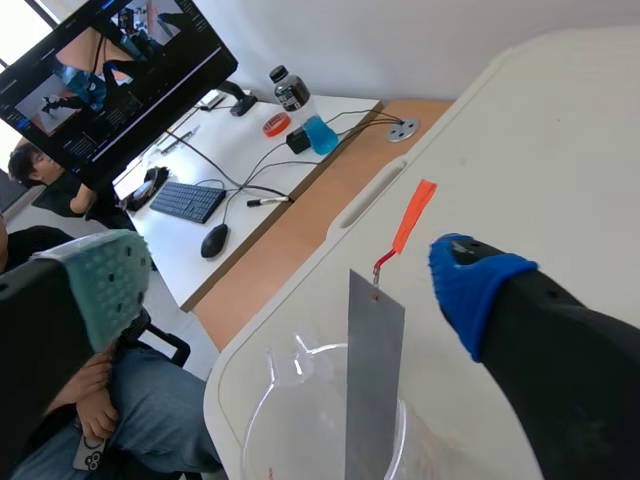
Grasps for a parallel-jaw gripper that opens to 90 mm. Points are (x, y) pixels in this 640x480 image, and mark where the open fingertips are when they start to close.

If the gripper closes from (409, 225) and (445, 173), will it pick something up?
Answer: No

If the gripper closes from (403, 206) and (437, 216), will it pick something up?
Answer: Yes

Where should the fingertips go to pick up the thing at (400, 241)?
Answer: [[389, 218], [420, 260]]

